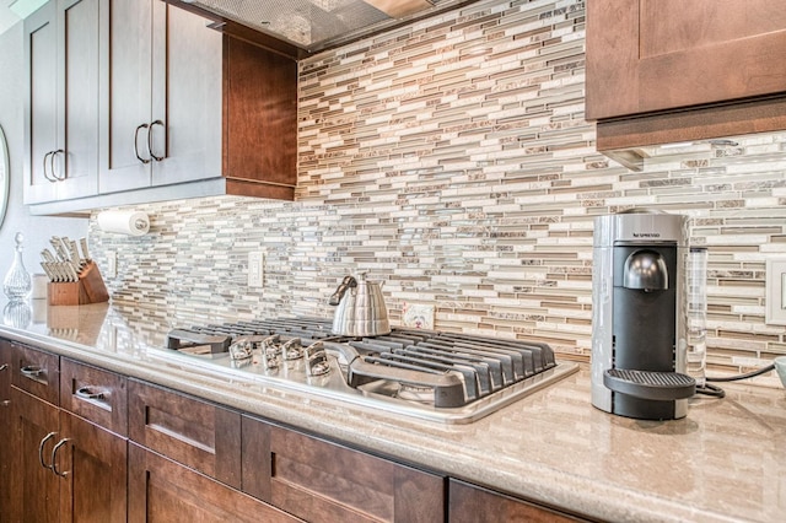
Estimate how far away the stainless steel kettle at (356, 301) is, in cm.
120.2
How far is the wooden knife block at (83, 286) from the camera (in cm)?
236.5
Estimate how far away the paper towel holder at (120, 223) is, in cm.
222.1
